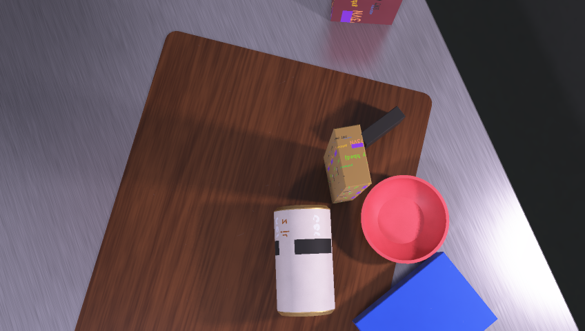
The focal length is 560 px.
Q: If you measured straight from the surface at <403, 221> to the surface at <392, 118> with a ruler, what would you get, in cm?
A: 13 centimetres.
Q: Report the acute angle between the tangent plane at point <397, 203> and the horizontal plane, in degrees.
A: 0°.
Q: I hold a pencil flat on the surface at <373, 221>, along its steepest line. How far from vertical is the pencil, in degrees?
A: 53°.
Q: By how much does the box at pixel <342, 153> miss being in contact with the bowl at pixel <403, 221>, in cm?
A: 1 centimetre.
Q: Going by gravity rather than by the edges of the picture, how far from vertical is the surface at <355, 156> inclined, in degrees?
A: 90°.
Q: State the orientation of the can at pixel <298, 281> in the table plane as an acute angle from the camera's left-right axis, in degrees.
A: 88°.
